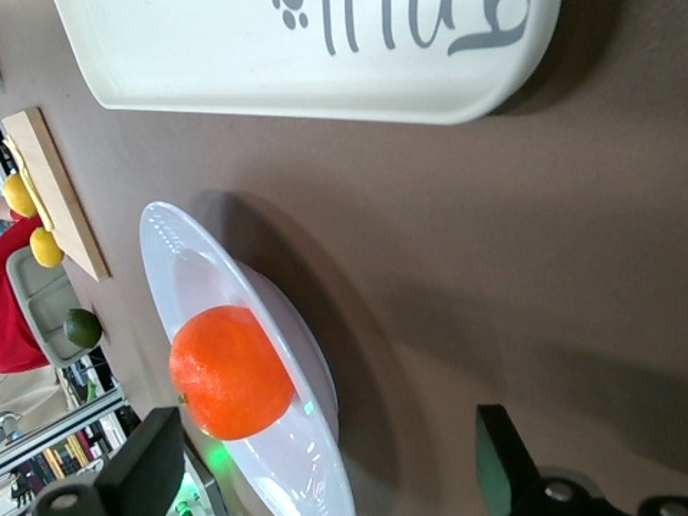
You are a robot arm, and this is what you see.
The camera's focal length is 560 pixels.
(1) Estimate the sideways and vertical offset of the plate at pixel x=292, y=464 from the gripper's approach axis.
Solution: left: 33 mm, down: 112 mm
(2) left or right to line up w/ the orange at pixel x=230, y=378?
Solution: left
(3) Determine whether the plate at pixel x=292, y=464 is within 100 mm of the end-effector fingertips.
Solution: no
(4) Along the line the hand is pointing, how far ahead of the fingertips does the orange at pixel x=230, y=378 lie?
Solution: 116 mm
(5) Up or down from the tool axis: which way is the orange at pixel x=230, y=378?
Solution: down
